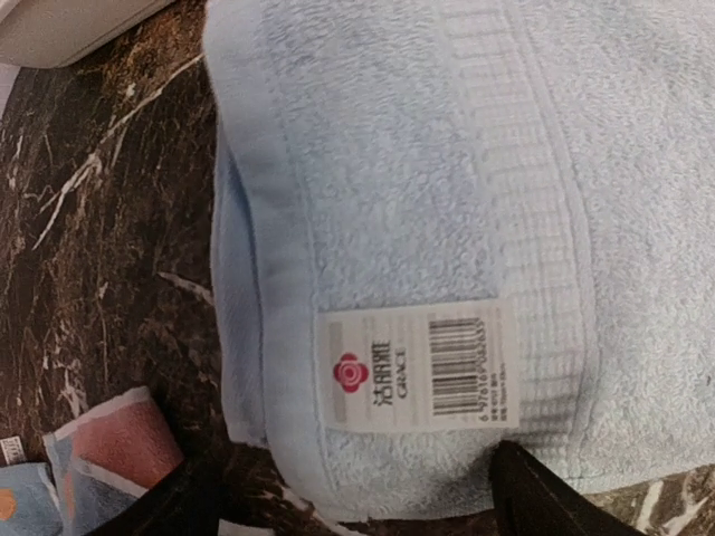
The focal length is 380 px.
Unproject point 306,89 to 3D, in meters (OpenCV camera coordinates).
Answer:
(-0.012, -0.054, 0.106)

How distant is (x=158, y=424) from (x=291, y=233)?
0.091 metres

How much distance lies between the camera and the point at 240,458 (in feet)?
0.399

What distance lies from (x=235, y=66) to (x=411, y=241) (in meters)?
0.081

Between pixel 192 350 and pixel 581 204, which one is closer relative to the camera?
pixel 581 204

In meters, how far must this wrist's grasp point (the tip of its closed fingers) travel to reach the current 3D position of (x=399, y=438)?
0.015

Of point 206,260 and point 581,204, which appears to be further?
point 206,260

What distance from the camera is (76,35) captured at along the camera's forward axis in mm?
141

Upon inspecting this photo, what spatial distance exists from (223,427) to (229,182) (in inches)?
3.33

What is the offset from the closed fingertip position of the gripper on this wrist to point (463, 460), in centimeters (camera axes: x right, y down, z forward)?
(2.9, -0.2, 0.0)

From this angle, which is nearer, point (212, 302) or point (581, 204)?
point (581, 204)

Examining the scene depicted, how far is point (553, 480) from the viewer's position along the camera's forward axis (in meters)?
0.067

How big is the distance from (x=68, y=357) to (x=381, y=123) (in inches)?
7.30

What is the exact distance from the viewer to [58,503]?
0.157 metres

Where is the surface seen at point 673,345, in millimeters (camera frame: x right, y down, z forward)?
(89, 21, 77)

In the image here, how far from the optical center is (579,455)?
8.4cm

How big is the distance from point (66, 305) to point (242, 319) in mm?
123

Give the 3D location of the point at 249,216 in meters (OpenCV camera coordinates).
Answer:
(-0.030, -0.016, 0.113)

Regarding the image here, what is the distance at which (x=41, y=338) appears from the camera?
169 millimetres

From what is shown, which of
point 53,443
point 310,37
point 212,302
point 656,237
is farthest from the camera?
point 53,443

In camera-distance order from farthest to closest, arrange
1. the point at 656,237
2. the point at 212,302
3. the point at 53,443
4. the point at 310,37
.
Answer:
the point at 53,443, the point at 212,302, the point at 310,37, the point at 656,237

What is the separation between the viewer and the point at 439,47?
98 millimetres

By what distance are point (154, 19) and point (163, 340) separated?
6.61 inches

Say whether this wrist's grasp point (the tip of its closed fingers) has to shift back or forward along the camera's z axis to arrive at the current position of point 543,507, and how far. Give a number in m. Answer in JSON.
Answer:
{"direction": "back", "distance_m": 0.030}

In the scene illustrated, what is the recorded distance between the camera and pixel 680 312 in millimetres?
78

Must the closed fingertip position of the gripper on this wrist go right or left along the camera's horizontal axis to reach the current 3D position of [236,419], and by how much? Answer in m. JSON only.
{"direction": "left", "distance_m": 0.039}

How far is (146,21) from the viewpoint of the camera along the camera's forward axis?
6.35 inches
